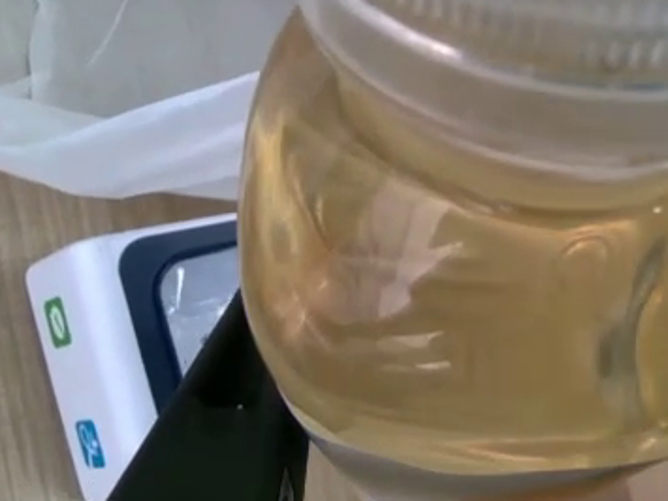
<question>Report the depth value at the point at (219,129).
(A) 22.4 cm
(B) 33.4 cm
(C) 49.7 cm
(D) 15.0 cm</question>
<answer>A</answer>
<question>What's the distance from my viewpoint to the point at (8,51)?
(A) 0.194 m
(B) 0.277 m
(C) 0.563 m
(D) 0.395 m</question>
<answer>B</answer>
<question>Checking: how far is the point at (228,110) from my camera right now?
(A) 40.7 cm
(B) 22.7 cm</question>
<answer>B</answer>
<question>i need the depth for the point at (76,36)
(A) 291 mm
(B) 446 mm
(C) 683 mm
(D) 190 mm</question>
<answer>A</answer>
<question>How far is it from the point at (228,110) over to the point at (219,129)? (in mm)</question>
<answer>8 mm</answer>
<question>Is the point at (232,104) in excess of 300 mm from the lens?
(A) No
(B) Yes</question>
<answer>A</answer>
